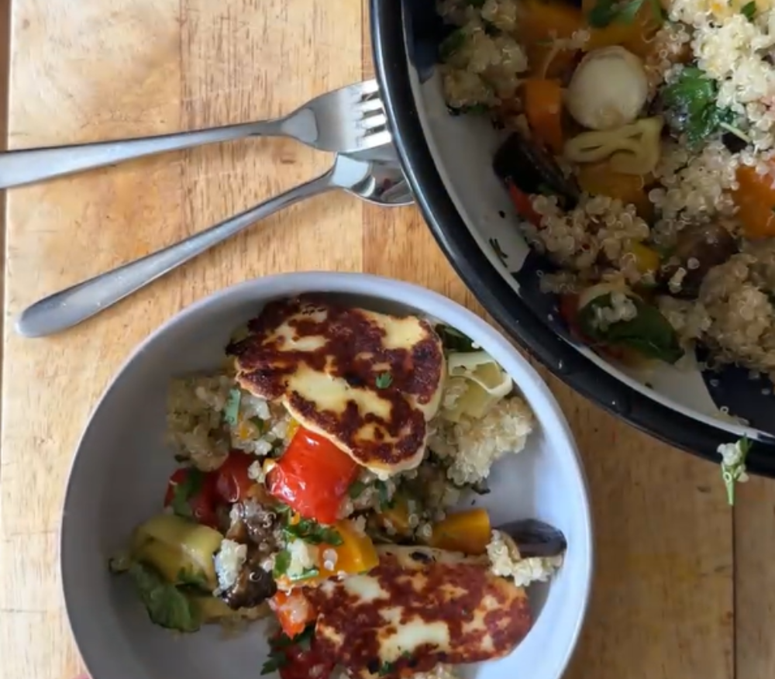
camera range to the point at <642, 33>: 21.1 inches
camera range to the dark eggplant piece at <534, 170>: 20.6 inches
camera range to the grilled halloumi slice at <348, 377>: 21.3 inches
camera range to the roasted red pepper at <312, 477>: 21.5 inches
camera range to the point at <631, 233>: 20.8 inches
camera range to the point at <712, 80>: 20.6 inches
